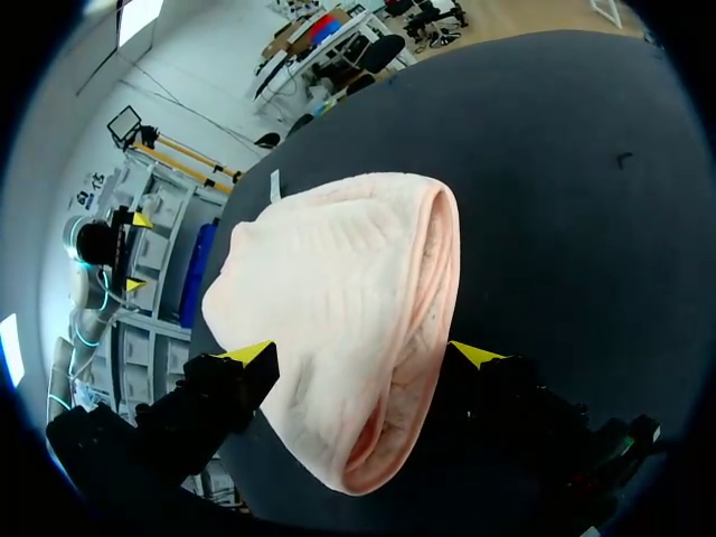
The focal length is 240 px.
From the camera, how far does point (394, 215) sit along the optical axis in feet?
0.449

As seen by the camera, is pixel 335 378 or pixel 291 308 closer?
pixel 335 378

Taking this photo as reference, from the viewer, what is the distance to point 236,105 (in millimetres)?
1816

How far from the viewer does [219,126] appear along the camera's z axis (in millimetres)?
1749

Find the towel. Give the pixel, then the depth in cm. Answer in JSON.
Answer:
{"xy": [335, 302], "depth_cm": 14.1}

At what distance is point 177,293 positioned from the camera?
1649 millimetres

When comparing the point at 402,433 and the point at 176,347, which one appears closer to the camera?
the point at 402,433

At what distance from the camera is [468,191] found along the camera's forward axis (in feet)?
0.440

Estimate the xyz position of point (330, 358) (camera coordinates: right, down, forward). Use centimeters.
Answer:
(-1.9, 5.2, 12.4)

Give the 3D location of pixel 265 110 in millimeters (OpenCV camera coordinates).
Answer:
(-1077, -1717, 2018)

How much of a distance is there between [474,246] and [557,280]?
0.170 feet

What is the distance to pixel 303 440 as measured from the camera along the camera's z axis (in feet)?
0.357

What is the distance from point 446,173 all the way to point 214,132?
2.550m

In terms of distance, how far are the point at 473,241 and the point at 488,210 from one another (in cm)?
2.1

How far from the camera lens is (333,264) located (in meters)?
0.156

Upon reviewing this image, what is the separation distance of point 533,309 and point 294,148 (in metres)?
0.423

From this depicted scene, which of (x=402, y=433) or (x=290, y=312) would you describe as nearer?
(x=402, y=433)

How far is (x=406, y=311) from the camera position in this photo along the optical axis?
0.114 meters
